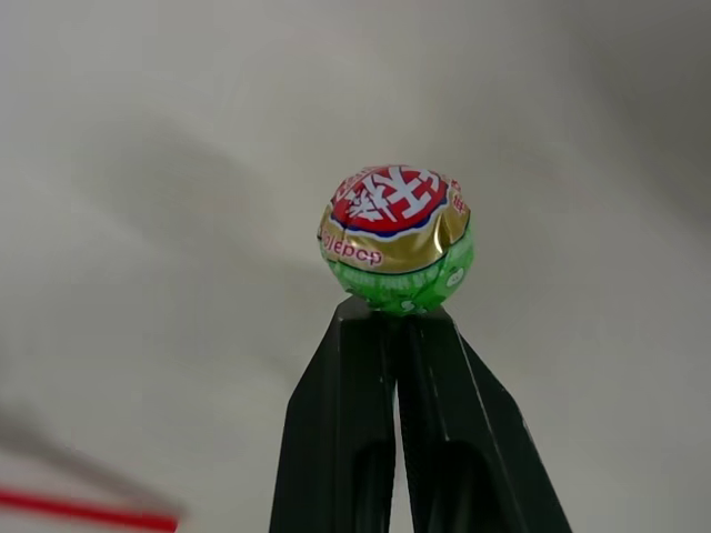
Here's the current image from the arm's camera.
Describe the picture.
A black gripper is at a round candy in a red, gold and green wrapper, above a plain pale surface with a red stick-like object in the corner.

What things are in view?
Wrapped lollipop, black gripper, red stick, pale surface

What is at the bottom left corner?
It is a thin, blurry red stick-like object.

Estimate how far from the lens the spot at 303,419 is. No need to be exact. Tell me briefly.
63 mm from the camera.

